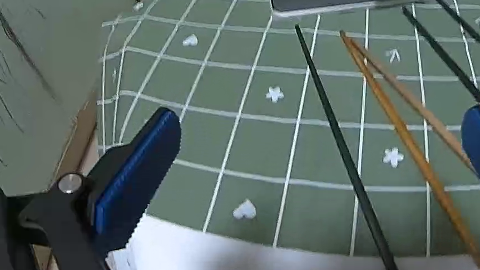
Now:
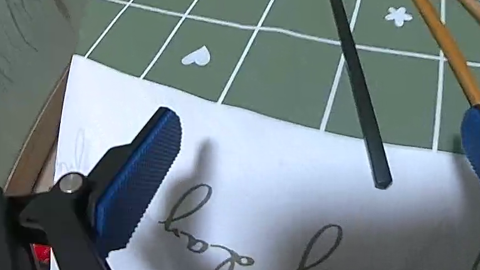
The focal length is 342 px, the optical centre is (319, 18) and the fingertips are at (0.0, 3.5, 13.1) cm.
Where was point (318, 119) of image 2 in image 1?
[348, 248]
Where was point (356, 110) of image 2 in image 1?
[371, 233]
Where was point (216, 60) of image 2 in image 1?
[261, 212]
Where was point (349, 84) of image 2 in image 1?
[363, 217]
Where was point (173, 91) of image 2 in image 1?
[234, 240]
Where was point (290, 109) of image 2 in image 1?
[326, 244]
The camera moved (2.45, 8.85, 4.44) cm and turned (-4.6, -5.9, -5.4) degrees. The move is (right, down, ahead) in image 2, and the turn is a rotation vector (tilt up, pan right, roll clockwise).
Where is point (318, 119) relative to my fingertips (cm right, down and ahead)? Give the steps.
In image 1: (348, 248)
Lens distortion: too large to triangulate
Depth ≈ 14.4 cm
Right of the camera ≈ 0.0 cm
Down from the camera ≈ 4.4 cm
Offset = (right, down, depth) - fingertips = (0.0, 4.4, 14.4) - (0.0, 3.5, 13.1) = (0.0, 0.9, 1.3) cm
Between the fingers? maybe
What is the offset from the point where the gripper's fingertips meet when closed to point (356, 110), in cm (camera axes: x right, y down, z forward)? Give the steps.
In image 1: (371, 233)
Lens distortion: too large to triangulate
Depth ≈ 14.7 cm
Right of the camera ≈ 1.7 cm
Down from the camera ≈ 4.1 cm
Offset = (right, down, depth) - fingertips = (1.7, 4.1, 14.7) - (0.0, 3.5, 13.1) = (1.7, 0.6, 1.6) cm
Between the fingers? maybe
